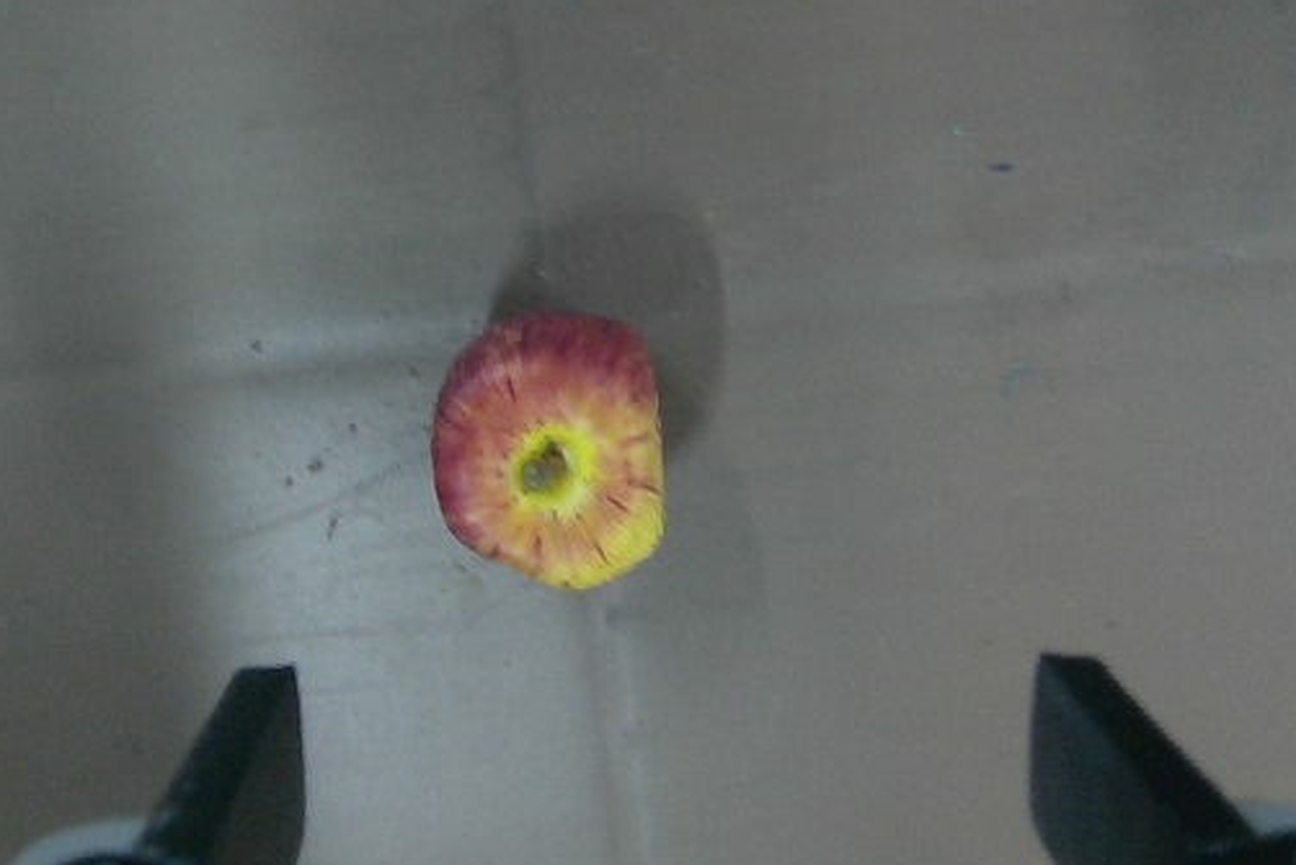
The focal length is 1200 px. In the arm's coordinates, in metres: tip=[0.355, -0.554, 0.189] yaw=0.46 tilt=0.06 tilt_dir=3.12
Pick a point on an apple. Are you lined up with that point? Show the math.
Apple: at (546, 419)
Spot straight below the gripper: (648, 448)
Offset right in the image ≈ -0.025 m
Offset up in the image ≈ 0.008 m
Image right, in the arm's axes = (cos(yaw), sin(yaw)) = (cos(0.46), sin(0.46)) = (0.896, 0.444)
Image up, in the arm's axes = (-sin(yaw), cos(yaw)) = (-0.444, 0.896)
Move = offset right × image right + offset up × image up = -0.025 × (0.896, 0.444) + 0.008 × (-0.444, 0.896) = (-0.026, -0.004) m
New position = tip + move = (0.355, -0.554) + (-0.026, -0.004) = (0.329, -0.558) m
Distance to move = √((-0.026)² + (-0.004)²) = 0.026 m
Lined up (within 0.02 m)? 0.026 ≥ 0.02, so no
